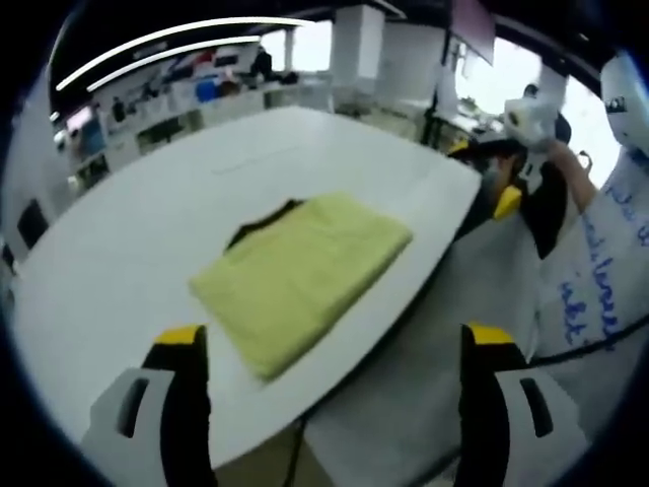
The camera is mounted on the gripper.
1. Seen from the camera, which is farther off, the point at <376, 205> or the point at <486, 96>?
the point at <486, 96>
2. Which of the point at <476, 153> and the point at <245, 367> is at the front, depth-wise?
the point at <245, 367>
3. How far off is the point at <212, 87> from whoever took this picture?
67.8 inches
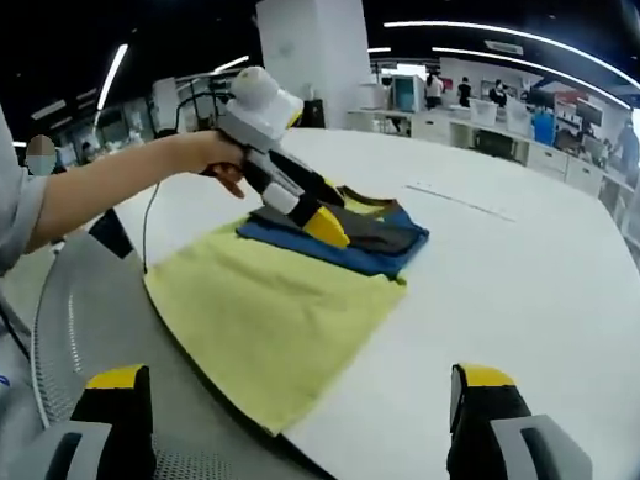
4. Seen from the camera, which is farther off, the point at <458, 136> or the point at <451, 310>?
the point at <458, 136>
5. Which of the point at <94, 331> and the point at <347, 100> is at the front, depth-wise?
the point at <94, 331>
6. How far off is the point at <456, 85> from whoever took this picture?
202.8 inches
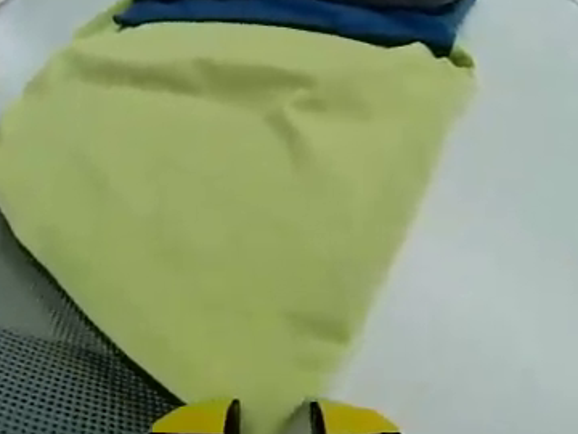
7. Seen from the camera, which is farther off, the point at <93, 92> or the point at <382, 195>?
the point at <93, 92>
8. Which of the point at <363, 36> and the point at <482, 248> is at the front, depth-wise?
the point at <482, 248>
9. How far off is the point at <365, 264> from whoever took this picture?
5.4 inches
